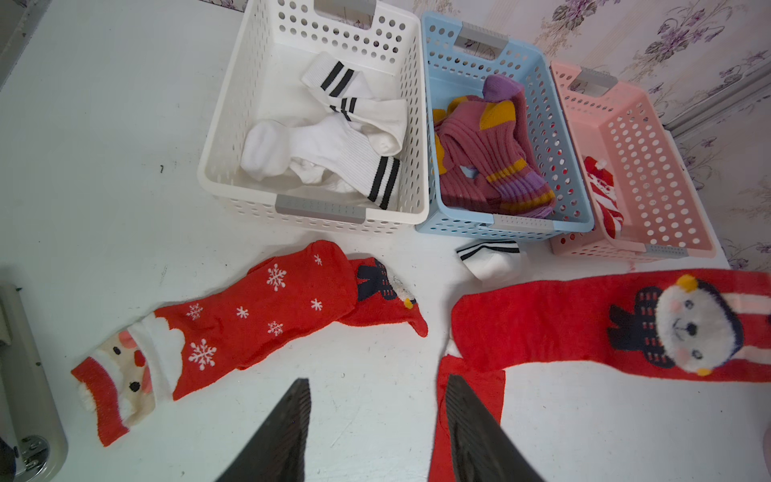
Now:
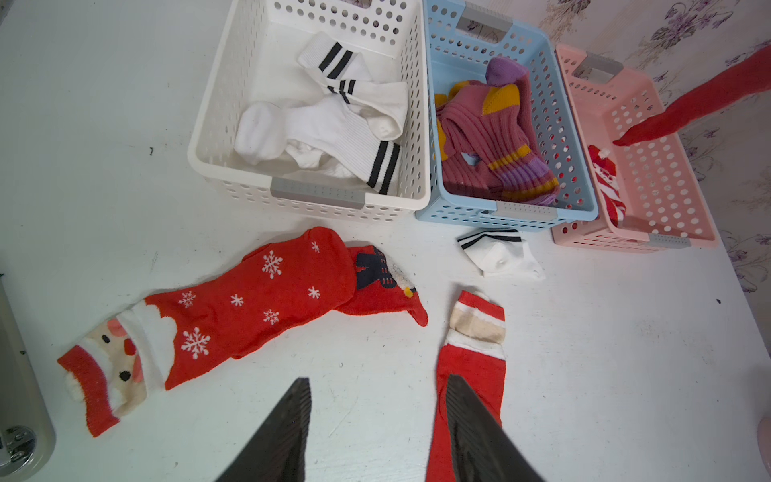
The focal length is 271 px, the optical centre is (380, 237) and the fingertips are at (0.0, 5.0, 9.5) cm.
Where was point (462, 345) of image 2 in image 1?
[462, 356]
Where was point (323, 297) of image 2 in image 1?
[325, 309]
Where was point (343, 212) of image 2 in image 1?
[345, 226]
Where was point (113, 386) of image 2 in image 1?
[124, 396]
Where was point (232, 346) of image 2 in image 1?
[237, 357]
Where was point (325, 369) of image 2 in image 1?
[327, 379]
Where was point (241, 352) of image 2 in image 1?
[246, 363]
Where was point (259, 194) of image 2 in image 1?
[264, 209]
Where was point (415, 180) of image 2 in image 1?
[414, 194]
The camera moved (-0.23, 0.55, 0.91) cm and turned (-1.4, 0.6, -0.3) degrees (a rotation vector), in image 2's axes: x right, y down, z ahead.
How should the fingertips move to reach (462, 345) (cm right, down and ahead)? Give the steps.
In image 1: (462, 356)
Lens distortion: small
With the camera's turn undone = (462, 356) rotated by (1.4, -0.6, 0.3) degrees = (457, 348)
Disparity in x = 457 - 462 = -5 px, too small to triangulate
Depth by eye ~ 30.2 cm
Right of the camera ~ 9.1 cm
Down from the camera ~ 11.3 cm
From the fingertips = (right, down, depth) - fingertips = (9.1, 11.3, 30.2) - (0.0, 5.0, 9.5) = (9.1, 6.3, 20.7) cm
If I closed now, would that point be between the fingertips? no
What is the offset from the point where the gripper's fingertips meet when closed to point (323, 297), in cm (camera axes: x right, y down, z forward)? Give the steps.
In image 1: (325, 309)
Lens distortion: small
With the camera's turn undone = (325, 309) rotated by (1.4, -0.6, 0.3) degrees = (322, 302)
Disparity in y = 302 - 297 = 5 px, too small to triangulate
Depth by eye ~ 26.2 cm
Right of the camera ~ -5.5 cm
Down from the camera ~ 5.4 cm
From the fingertips = (right, down, depth) - fingertips = (-5.5, 5.4, 26.2) - (0.0, 5.0, 9.5) = (-5.5, 0.4, 16.7) cm
If I closed now, would that point be between the fingertips? no
